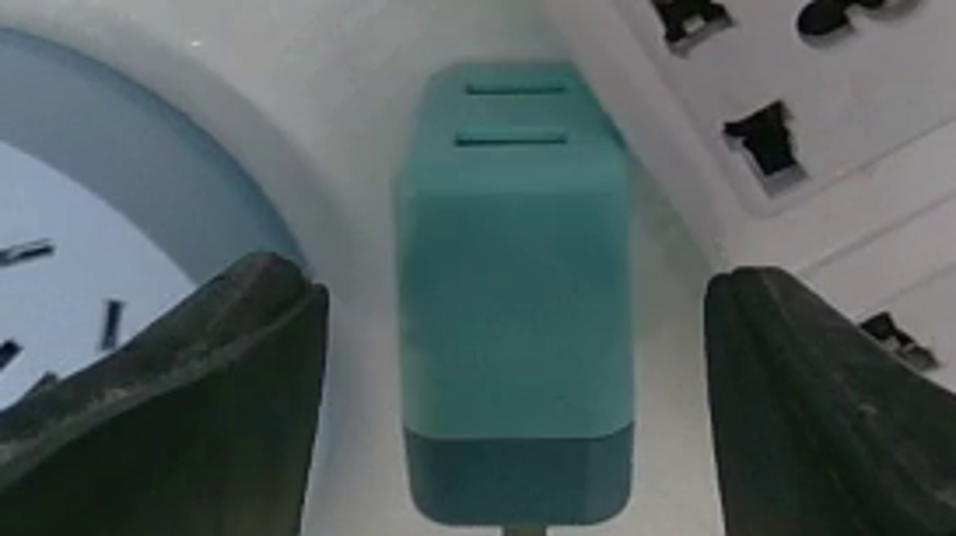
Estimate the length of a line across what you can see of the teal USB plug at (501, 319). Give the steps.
True size ~ 2.6 cm
Endpoints: (399, 322), (630, 316)
Size in the image = sqrt((630 - 399)**2 + (322 - 316)**2) = 231 px
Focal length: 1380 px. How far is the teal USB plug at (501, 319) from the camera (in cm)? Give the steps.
Depth = focal length * true size / size in the image = 1380 * 2.6 / 231 = 15.5 cm
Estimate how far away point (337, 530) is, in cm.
21.0
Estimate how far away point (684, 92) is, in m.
0.151
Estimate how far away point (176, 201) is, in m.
0.170
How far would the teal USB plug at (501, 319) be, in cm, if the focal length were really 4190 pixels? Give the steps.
Depth = focal length * true size / size in the image = 4190 * 2.6 / 231 = 47.2 cm
